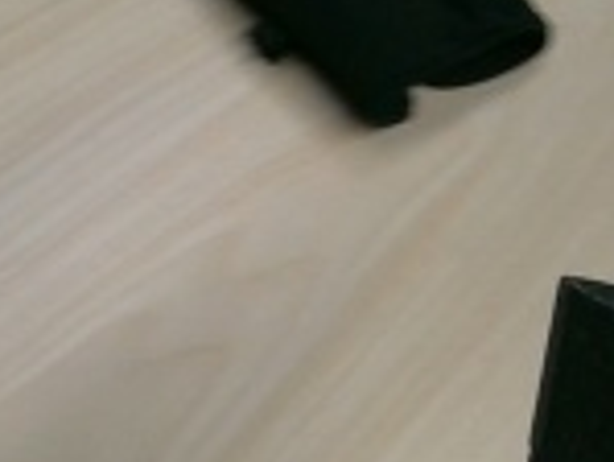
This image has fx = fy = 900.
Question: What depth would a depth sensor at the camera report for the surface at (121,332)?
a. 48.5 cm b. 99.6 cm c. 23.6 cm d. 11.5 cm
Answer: c

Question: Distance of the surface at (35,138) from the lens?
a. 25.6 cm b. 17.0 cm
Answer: a

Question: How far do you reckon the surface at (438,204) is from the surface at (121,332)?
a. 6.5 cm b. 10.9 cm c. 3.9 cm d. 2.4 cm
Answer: b

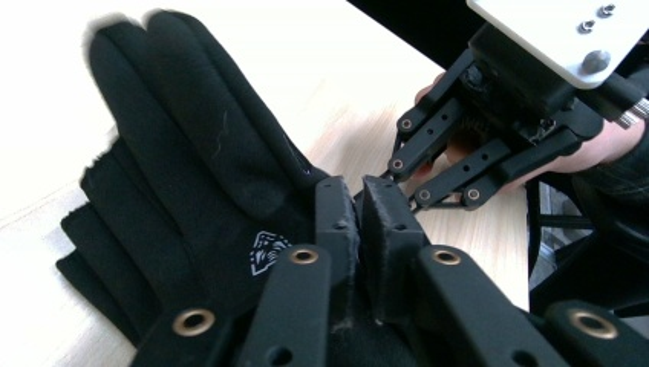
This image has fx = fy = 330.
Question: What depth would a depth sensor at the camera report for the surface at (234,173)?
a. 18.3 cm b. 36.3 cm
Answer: a

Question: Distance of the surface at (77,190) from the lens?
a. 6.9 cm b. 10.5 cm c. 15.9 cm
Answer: c

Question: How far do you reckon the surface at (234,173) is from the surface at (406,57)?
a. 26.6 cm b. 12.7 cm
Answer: a

